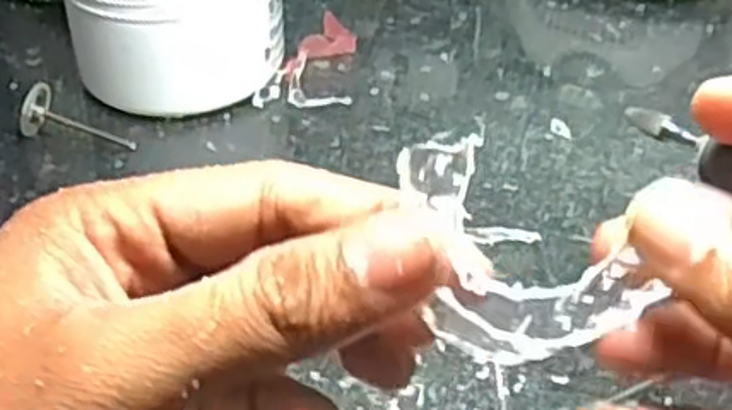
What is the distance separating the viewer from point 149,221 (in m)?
0.205

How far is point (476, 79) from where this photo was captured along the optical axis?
17.44 inches

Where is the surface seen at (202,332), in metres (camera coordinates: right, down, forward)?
(-0.028, 0.022, 0.175)

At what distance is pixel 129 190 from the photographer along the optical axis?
20.7 cm

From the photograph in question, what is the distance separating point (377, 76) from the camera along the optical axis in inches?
17.45

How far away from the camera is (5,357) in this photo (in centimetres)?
17.0

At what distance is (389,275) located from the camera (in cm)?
18.1

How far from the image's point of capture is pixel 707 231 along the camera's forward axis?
0.182m

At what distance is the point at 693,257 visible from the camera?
0.181m

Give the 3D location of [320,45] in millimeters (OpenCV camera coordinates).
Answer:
(-20, -70, 445)

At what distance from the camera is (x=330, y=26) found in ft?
1.493

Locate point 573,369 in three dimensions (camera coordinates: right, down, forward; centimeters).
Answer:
(6.2, 5.0, 31.5)
